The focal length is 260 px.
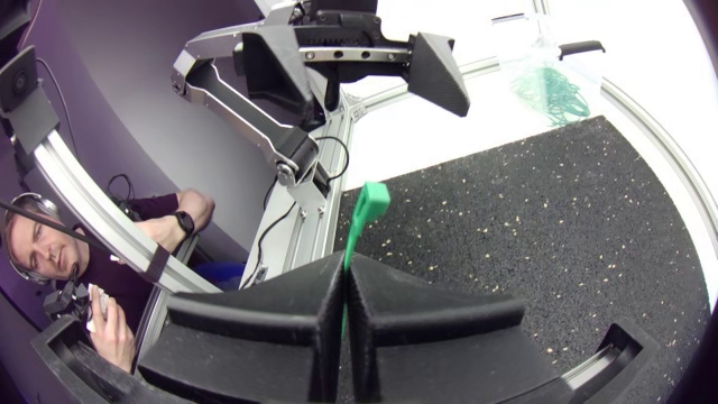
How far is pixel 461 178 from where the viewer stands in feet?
1.291

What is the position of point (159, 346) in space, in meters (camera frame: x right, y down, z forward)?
(-0.034, 0.029, 0.030)

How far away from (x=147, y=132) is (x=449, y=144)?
1447 mm

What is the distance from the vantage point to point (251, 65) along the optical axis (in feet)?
0.450

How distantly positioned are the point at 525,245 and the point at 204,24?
240.7 cm

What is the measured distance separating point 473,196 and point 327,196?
265 millimetres

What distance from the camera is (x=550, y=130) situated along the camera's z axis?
35.6cm

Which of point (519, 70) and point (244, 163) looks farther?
point (244, 163)

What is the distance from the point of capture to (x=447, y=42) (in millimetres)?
143

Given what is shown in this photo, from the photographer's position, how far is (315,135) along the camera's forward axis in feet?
2.509

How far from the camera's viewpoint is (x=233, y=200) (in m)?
1.573

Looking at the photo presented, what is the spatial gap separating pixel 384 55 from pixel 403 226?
27.6 centimetres

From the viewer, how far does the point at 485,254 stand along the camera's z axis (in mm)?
287

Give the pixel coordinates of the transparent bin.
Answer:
(550, 84)

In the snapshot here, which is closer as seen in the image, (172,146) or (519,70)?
(519,70)

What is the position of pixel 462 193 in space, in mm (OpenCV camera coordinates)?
(179, 7, 372)

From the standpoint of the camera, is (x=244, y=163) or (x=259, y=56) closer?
(x=259, y=56)

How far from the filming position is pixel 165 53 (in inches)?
46.95
